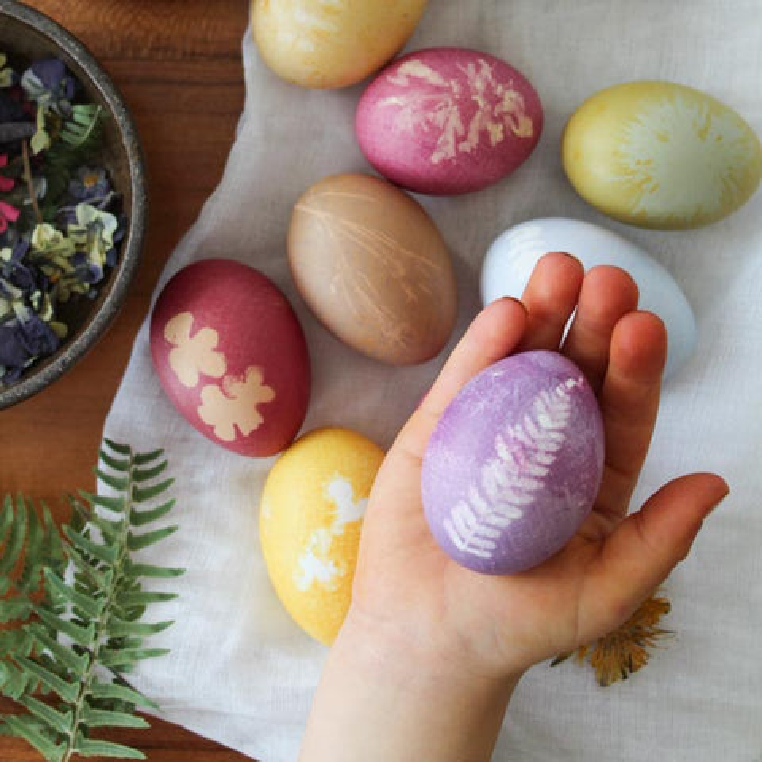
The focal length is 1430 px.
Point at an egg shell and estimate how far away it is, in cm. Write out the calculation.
Location: (513, 464)
Edge pixels: (472, 569), (559, 354)
Size in pixels = √((559 − 472)² + (569 − 354)²) = 232 px
Real size ≈ 5.2 cm
Distance from the camera = focal length × real size ÷ size in pixels = 1430 × 5.2 ÷ 232 = 32.1 cm
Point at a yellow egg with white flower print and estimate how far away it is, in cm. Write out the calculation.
Location: (316, 524)
Edge pixels: (305, 631), (329, 427)
Size in pixels = √((329 − 305)² + (631 − 427)²) = 205 px
Real size ≈ 5.5 cm
Distance from the camera = focal length × real size ÷ size in pixels = 1430 × 5.5 ÷ 205 = 38.4 cm
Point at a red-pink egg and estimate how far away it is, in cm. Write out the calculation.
Location: (232, 356)
Edge pixels: (189, 265), (275, 451)
Size in pixels = √((275 − 189)² + (451 − 265)²) = 205 px
Real size ≈ 5.5 cm
Distance from the camera = focal length × real size ÷ size in pixels = 1430 × 5.5 ÷ 205 = 38.4 cm
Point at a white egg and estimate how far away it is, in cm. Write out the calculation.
Location: (591, 254)
Edge pixels: (497, 237), (692, 313)
Size in pixels = √((692 − 497)² + (313 − 237)²) = 209 px
Real size ≈ 5.7 cm
Distance from the camera = focal length × real size ÷ size in pixels = 1430 × 5.7 ÷ 209 = 39.0 cm
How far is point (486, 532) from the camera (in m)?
0.322
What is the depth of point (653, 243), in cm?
41.0
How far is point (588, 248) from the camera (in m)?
0.384
